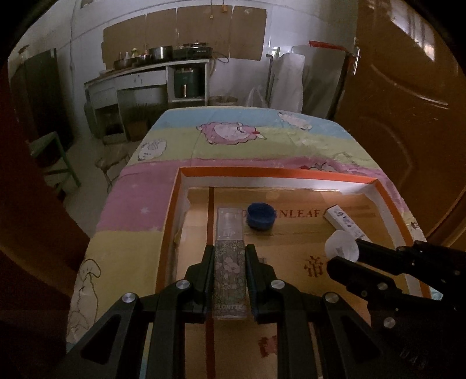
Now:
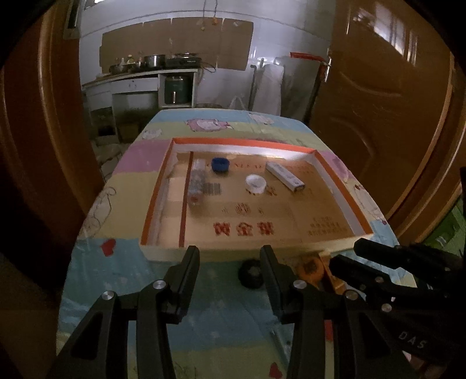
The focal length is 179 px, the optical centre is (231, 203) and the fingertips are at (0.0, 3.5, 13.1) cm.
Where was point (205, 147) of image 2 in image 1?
[232, 181]
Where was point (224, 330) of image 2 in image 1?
out of view
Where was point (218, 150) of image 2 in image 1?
[252, 185]
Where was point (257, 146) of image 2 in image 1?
[307, 178]
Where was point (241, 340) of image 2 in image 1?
out of view
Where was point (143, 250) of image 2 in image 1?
out of view
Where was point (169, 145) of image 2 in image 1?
[176, 180]
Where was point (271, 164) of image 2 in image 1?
[333, 212]
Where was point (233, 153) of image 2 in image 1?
[275, 188]
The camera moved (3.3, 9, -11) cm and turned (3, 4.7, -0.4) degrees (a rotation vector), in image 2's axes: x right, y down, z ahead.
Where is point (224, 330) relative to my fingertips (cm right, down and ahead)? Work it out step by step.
Same point in image 1: out of view, so can't triangulate
Depth ≈ 13.4 cm
Right of the camera ≈ -0.6 cm
Down from the camera ≈ 11.6 cm
From the fingertips = (right, down, depth) - fingertips = (-0.6, 11.6, 13.4) - (0.0, 3.5, 13.1) = (-0.6, 8.1, 0.3) cm
Would closing now pinch that exact spot? no
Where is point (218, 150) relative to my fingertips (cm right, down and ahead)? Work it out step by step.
Same point in image 1: (252, 185)
Lens distortion: small
Without the rotation = (252, 185) rotated by (-3, -4.7, 0.4) degrees = (237, 195)
Shift in y = 195 - 150 = 45 px
Pixels from centre = 195 - 203 = -8 px
Depth = (focal length · move down - pixels from centre · move ahead) / shift = (179 · 9 - (-8) · (-11)) / 45 = (1611 - 88) / 45 = 1523 / 45 = 33.8 cm
Right of the camera ≈ -2.5 cm
Down from the camera ≈ -10.3 cm
From the fingertips = (right, down, depth) - fingertips = (-2.5, -10.3, 33.8) - (0.0, 3.5, 13.1) = (-2.5, -13.8, 20.7) cm
Would closing now pinch that exact spot? no
